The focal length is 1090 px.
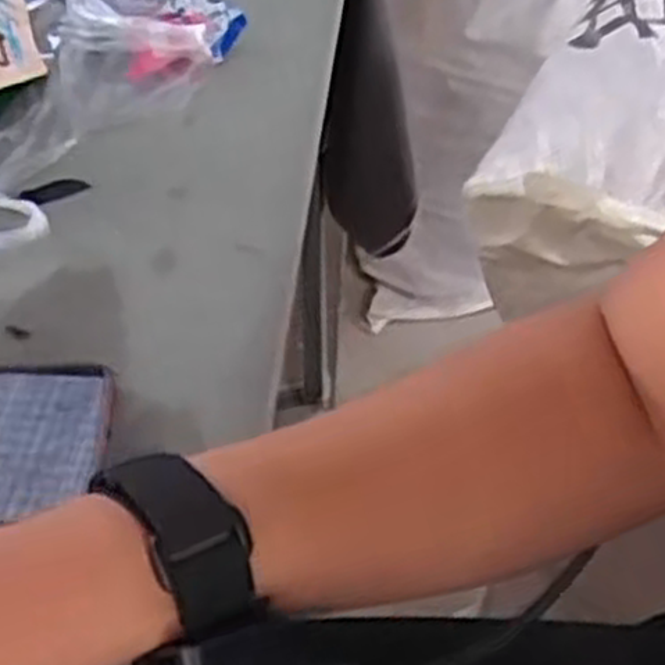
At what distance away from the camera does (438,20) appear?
1.23 meters

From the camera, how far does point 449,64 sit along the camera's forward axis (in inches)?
49.49

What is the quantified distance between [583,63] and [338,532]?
0.43 meters

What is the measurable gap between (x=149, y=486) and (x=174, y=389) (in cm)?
12.9

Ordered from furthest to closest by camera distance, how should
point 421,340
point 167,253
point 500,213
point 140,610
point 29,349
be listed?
point 421,340, point 500,213, point 167,253, point 29,349, point 140,610

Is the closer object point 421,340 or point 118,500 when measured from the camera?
point 118,500

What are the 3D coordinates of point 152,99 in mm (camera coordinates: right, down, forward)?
(-98, -127, 578)

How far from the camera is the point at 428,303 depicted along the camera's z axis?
147.3 cm

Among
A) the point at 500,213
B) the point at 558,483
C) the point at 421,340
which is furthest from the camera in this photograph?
the point at 421,340

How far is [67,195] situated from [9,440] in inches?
6.01

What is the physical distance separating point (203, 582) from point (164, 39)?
340 mm

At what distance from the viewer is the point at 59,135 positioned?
1.805ft

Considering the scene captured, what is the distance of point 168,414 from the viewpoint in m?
0.42

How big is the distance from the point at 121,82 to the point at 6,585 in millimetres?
373

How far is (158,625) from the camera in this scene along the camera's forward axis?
28.4cm

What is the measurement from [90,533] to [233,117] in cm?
33.2

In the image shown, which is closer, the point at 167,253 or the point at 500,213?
the point at 167,253

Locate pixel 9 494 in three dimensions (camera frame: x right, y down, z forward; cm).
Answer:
(-11.9, 6.0, 40.1)

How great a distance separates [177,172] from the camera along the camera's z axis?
0.53 m

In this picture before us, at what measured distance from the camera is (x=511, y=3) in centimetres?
122.8

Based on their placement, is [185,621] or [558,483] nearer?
[185,621]

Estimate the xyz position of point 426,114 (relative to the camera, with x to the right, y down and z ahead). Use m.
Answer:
(0.115, -0.267, 1.320)

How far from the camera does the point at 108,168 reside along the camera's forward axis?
0.54 metres
